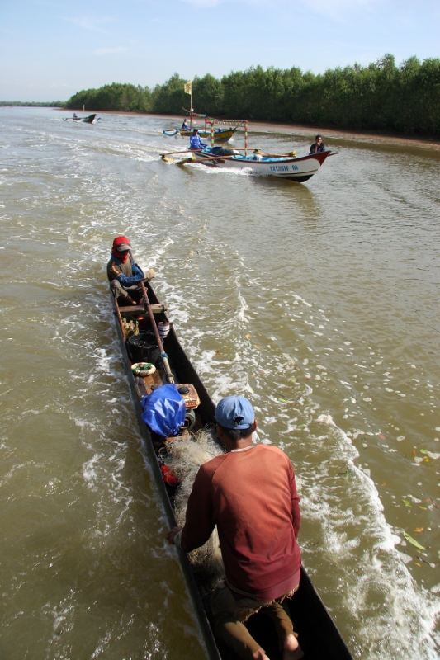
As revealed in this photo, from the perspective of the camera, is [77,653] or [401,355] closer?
[77,653]

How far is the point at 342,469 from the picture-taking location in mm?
5016

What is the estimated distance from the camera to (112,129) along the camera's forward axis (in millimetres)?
48781

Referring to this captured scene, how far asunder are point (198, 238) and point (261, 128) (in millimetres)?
52714

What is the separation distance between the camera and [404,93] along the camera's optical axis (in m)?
45.5

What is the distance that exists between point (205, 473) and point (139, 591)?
2058mm

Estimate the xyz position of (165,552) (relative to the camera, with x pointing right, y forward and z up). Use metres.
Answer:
(-0.55, 4.10, -2.24)

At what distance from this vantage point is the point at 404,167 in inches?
1024

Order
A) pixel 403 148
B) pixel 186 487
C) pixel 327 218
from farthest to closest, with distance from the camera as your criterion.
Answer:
pixel 403 148
pixel 327 218
pixel 186 487

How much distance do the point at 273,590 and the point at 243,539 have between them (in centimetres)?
42

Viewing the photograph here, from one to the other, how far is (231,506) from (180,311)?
664 cm

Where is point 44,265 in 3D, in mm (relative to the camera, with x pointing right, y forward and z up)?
(-4720, 10914, 1740)

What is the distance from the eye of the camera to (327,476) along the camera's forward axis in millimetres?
4930

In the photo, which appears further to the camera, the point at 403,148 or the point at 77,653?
the point at 403,148

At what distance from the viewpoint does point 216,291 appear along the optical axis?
9.78 metres

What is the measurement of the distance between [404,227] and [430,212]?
2802 mm

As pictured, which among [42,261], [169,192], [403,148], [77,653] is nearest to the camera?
[77,653]

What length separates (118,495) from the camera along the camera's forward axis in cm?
470

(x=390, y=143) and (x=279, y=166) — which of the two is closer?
(x=279, y=166)

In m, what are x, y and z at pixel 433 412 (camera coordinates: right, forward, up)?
(3.09, 5.87, -1.20)

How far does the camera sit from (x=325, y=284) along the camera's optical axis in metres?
10.0

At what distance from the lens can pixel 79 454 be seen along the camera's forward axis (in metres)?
5.26

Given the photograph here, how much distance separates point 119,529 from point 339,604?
7.47ft
